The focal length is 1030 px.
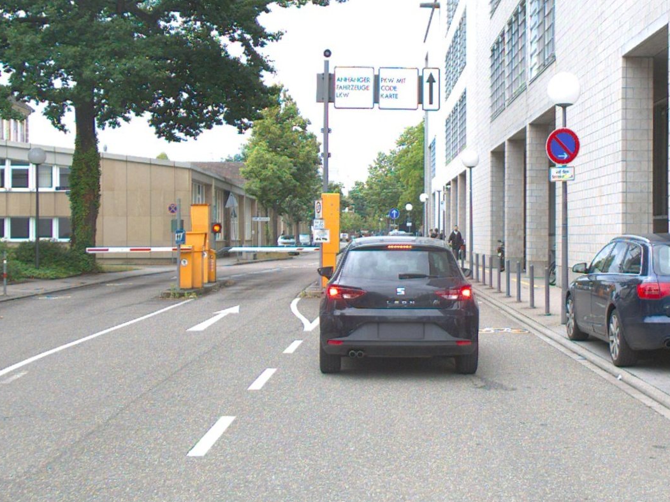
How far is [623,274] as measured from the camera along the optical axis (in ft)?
38.6

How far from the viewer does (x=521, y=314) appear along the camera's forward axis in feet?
62.4

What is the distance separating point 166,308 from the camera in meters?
21.4

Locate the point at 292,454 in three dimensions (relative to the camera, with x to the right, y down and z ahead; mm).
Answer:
(-294, 1363, 7302)

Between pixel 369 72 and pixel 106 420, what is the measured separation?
19120mm

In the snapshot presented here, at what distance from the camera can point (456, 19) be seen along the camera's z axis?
60227 mm

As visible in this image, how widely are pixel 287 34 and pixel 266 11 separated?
431cm

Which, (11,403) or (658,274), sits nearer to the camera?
(11,403)

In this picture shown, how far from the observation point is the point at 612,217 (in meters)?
21.3

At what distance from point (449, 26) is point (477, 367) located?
58.6 m

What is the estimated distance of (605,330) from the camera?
12.3m

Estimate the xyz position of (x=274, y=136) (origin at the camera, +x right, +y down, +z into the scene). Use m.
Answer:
(-3.94, -7.16, 67.59)

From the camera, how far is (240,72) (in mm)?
37695

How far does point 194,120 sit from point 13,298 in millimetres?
17923

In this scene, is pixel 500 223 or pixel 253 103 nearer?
pixel 253 103

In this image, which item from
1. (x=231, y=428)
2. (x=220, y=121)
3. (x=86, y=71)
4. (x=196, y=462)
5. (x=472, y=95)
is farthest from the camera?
(x=472, y=95)

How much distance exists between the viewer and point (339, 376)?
10.8m

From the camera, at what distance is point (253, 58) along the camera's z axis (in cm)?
3671

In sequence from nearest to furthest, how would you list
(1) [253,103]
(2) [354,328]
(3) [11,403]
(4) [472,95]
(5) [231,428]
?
(5) [231,428] → (3) [11,403] → (2) [354,328] → (1) [253,103] → (4) [472,95]

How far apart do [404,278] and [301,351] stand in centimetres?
324

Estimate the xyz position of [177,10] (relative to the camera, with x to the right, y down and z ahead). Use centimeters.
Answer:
(-572, -838, 3798)

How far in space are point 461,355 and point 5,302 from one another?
1637 cm

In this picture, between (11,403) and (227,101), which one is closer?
(11,403)
